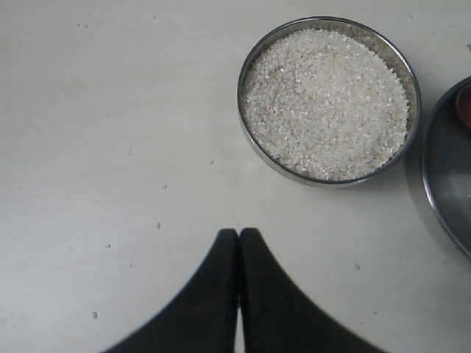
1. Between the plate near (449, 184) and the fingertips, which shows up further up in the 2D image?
the plate near (449, 184)
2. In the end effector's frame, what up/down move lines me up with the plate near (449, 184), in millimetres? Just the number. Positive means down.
59
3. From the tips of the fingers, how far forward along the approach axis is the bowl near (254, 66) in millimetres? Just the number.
200
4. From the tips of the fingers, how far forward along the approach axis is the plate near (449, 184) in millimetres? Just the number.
187
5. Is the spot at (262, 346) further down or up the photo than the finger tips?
down
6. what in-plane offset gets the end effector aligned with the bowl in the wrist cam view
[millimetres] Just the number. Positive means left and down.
(-14, -40)
